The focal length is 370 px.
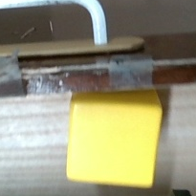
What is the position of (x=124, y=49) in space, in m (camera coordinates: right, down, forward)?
(0.014, -0.026, 0.196)

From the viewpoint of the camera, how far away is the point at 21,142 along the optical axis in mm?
263

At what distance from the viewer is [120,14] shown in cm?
34.8

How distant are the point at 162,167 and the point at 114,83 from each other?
116 mm

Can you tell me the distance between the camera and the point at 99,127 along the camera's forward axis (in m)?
0.200

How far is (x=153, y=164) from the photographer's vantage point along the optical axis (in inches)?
8.20

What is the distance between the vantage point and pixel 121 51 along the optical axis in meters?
0.196

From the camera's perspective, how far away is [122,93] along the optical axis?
201 mm

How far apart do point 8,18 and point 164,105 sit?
0.610ft

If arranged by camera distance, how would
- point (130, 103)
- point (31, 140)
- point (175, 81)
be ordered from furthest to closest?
point (31, 140)
point (130, 103)
point (175, 81)

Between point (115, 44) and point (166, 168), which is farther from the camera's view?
point (166, 168)

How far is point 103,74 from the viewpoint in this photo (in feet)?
0.564

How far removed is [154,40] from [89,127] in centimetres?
6.7

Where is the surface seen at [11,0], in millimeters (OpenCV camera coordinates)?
(-47, -53, 197)

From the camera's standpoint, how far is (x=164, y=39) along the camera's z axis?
0.223 metres

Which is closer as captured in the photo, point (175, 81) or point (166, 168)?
point (175, 81)

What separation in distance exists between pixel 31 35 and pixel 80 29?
0.049 m
